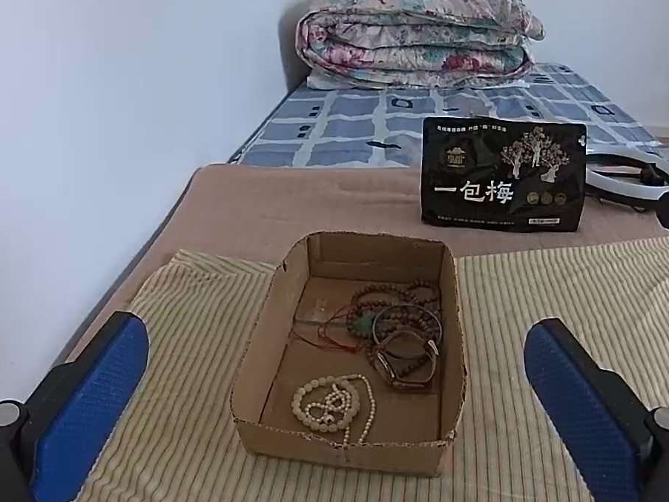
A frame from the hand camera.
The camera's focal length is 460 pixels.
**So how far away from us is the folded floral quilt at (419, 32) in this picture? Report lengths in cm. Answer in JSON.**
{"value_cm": 127.7}

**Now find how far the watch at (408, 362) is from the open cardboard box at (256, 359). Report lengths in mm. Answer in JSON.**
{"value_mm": 144}

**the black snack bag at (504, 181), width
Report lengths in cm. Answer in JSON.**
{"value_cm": 15.3}

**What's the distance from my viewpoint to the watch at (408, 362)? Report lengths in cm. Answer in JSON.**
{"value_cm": 40.9}

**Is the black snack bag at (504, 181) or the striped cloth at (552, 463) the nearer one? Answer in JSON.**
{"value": "striped cloth"}

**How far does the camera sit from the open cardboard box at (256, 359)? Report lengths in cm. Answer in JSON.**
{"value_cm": 37.3}

